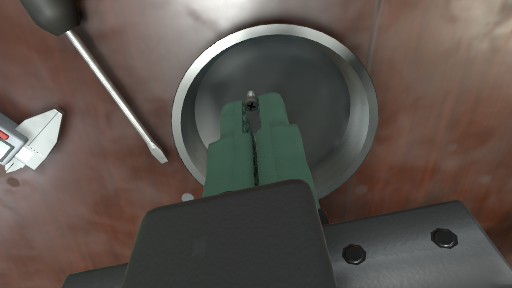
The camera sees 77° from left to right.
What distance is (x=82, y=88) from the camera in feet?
0.717

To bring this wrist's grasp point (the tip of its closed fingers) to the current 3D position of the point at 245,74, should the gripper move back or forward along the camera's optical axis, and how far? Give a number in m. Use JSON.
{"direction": "forward", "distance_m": 0.056}

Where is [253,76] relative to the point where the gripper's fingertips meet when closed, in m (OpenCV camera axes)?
(-0.002, -0.034, 0.057)

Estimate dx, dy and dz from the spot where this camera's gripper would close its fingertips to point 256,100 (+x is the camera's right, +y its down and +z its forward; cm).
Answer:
(0.0, -0.9, -1.1)

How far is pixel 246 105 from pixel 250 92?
0.011m

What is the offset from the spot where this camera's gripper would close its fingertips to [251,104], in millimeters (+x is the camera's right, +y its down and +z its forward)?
(-3, -7, -9)

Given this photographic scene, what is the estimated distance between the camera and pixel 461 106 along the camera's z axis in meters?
0.232

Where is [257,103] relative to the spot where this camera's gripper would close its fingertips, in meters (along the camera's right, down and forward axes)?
(0.000, -0.007, -0.011)

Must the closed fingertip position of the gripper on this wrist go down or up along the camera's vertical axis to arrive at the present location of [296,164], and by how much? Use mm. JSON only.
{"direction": "down", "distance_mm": 18}

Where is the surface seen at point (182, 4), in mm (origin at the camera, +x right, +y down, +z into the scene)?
(-44, -84, 194)

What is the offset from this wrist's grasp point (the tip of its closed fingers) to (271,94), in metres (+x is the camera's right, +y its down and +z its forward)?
(0.006, -0.011, -0.013)

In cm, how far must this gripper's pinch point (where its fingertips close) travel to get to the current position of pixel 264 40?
6.9

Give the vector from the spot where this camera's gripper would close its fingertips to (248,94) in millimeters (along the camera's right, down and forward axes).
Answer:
(-4, -13, -4)

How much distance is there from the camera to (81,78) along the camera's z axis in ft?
0.706

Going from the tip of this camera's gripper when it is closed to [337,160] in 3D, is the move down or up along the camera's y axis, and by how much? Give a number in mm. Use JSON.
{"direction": "down", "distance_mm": 23}

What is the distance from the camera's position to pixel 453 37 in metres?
0.207

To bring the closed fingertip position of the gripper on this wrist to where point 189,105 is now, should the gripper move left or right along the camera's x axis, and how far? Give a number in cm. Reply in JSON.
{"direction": "left", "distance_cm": 4.4}

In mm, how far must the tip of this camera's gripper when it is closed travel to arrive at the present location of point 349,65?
71
